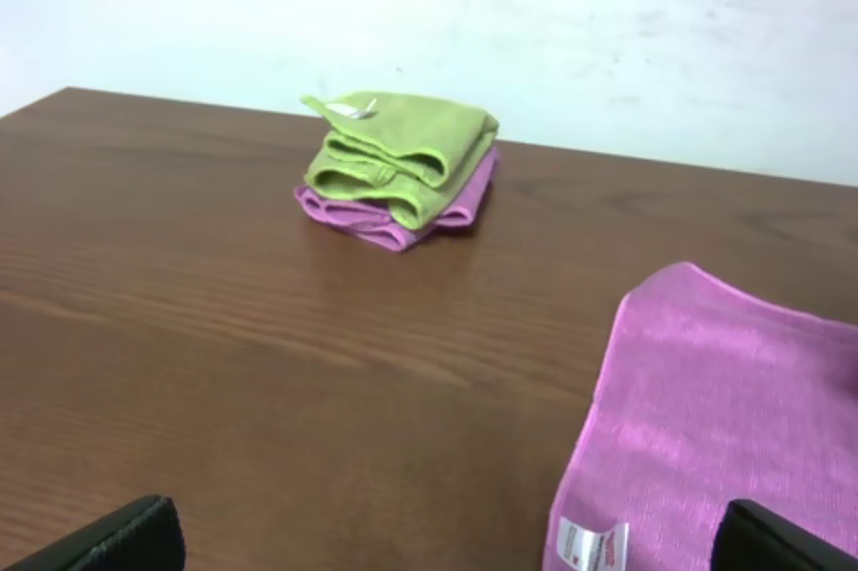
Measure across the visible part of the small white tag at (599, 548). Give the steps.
Actual span ≈ 3.1 cm
Endpoints: (557, 545), (626, 551)
Span in the image = √((626 − 557)² + (551 − 545)²) = 69 px
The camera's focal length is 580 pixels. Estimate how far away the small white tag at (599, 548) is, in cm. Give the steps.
Depth = focal length × actual span / span in the image = 580 × 3.1 / 69 = 26.1 cm
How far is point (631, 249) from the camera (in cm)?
45.0
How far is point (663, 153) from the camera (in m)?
0.604
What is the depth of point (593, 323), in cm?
38.0
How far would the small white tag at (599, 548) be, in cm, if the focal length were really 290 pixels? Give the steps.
Depth = focal length × actual span / span in the image = 290 × 3.1 / 69 = 13.0 cm
